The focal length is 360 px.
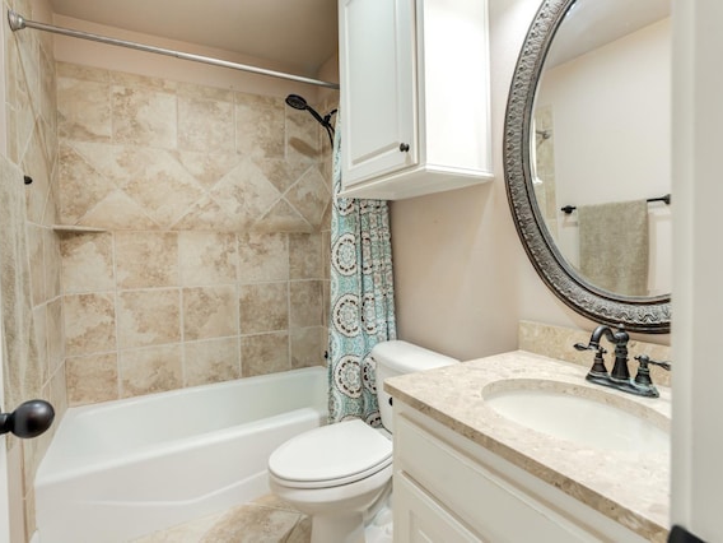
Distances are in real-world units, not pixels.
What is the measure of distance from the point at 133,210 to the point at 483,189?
6.07ft

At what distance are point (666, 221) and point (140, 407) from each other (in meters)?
2.41

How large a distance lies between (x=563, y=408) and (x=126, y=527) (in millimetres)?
1750

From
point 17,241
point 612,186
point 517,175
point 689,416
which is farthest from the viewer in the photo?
point 517,175

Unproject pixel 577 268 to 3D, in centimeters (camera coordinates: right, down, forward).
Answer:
(63, -1, 107)

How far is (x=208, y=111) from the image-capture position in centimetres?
216

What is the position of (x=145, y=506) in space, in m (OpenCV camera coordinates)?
(-0.93, 1.00, 1.51)

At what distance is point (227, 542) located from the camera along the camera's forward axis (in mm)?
1485

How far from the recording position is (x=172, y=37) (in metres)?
2.07

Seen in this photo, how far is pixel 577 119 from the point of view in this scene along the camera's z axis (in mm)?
1061

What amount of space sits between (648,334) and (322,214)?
197cm

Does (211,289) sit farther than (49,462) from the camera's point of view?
Yes

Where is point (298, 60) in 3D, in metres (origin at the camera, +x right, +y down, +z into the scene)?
(-0.42, -1.39, 2.36)

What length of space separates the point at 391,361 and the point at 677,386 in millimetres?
1247

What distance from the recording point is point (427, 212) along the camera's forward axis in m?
1.62

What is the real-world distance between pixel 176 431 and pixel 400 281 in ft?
5.15

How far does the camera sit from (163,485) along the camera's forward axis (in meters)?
1.54

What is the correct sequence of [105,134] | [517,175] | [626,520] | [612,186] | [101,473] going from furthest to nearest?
1. [105,134]
2. [101,473]
3. [517,175]
4. [612,186]
5. [626,520]

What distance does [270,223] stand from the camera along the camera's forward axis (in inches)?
93.5

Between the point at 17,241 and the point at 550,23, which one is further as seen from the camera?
the point at 550,23

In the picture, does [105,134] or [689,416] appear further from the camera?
[105,134]

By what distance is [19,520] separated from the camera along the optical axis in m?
1.16

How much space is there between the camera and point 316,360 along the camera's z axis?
259 cm
